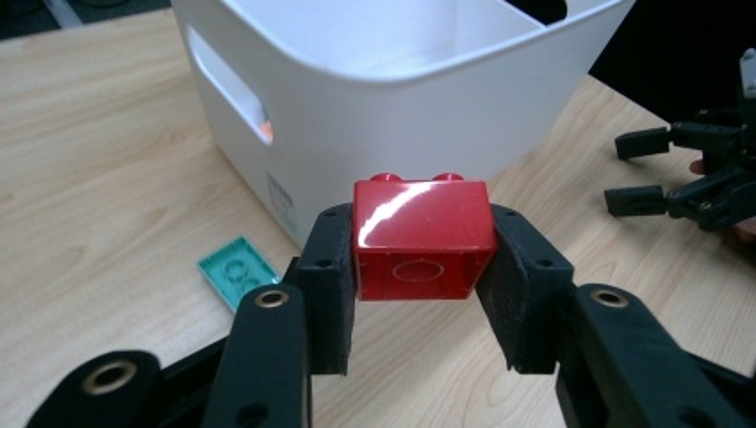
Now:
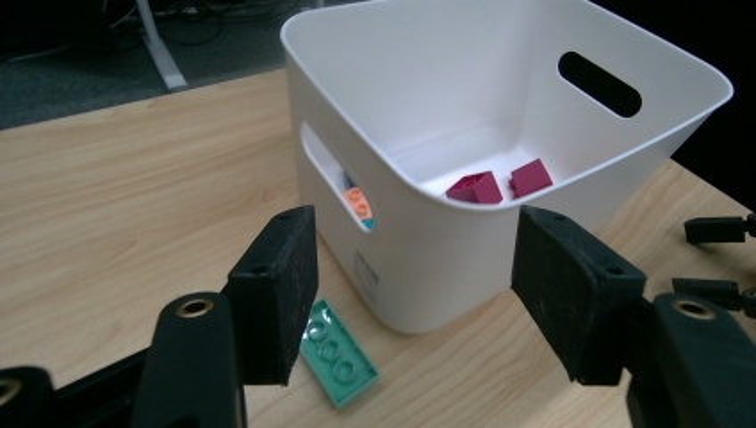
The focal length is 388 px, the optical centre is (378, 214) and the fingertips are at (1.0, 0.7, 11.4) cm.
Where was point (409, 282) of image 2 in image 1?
[322, 195]
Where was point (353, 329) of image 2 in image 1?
[279, 266]
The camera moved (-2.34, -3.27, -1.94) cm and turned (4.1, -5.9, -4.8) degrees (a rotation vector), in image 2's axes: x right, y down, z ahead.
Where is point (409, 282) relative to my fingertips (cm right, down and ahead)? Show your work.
Same point in image 1: (322, 195)
Lens distortion: small
Without the rotation = (322, 195) rotated by (-4.1, 5.9, 4.8) degrees = (363, 220)
Disparity in y = 220 - 282 = -62 px
Pixels from centre = 220 - 214 = 6 px
Depth = (focal length · move down - pixels from centre · move ahead) / disparity = (388 · (-3.27) - 6 · (-1.94)) / (-62) = (-1268.76 - (-11.64)) / (-62) = -1257.12 / (-62) = 20.3 cm
Right of the camera = (x - centre x) · depth / focal length = (409 - 378) · 20.3 / 388 = 1.6 cm
Down from the camera = (y - centre y) · depth / focal length = (282 - 214) · 20.3 / 388 = 3.6 cm
Offset = (right, down, depth) - fingertips = (1.6, 3.6, 20.3) - (1.0, 0.7, 11.4) = (0.6, 2.9, 8.9) cm
Is that point where the fingertips would close? no
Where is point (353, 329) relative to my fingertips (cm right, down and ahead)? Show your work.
Same point in image 1: (279, 266)
Lens distortion: small
Without the rotation = (279, 266) rotated by (-4.1, 5.9, 4.8) degrees = (315, 286)
Disparity in y = 286 - 329 = -43 px
Pixels from centre = 286 - 214 = 72 px
Depth = (focal length · move down - pixels from centre · move ahead) / disparity = (388 · (-3.27) - 72 · (-1.94)) / (-43) = (-1268.76 - (-139.68)) / (-43) = -1129.08 / (-43) = 26.3 cm
Right of the camera = (x - centre x) · depth / focal length = (353 - 378) · 26.3 / 388 = -1.7 cm
Down from the camera = (y - centre y) · depth / focal length = (329 - 214) · 26.3 / 388 = 7.8 cm
Offset = (right, down, depth) - fingertips = (-1.7, 7.8, 26.3) - (1.0, 0.7, 11.4) = (-2.7, 7.1, 14.9) cm
Is that point where the fingertips would close? no
